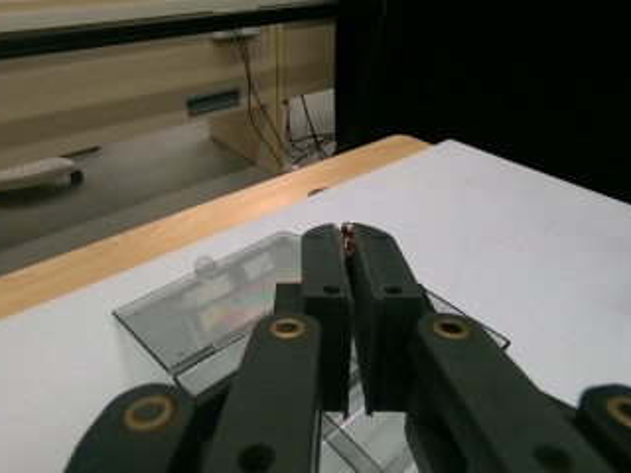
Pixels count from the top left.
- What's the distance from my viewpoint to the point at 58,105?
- About 1156 millimeters.
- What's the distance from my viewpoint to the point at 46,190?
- About 1712 millimeters.
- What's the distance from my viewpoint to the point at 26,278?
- About 405 millimeters.
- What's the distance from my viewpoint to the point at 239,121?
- About 1878 millimeters.
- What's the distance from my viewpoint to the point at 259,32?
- About 1447 millimeters.
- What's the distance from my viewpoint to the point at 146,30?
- About 945 millimeters.
